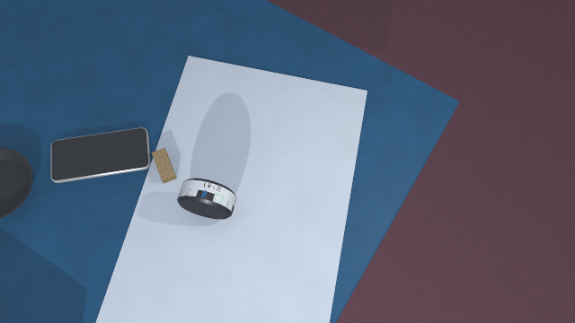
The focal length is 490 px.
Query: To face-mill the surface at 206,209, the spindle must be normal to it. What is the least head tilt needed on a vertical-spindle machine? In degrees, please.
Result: approximately 90 deg
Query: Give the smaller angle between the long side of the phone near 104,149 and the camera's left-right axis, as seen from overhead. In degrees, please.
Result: approximately 11 deg
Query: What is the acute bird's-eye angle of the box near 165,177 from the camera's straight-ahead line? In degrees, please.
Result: approximately 29 deg
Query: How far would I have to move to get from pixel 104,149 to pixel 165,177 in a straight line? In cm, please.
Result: approximately 12.2 cm
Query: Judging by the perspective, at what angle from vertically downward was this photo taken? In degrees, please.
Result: approximately 24 deg
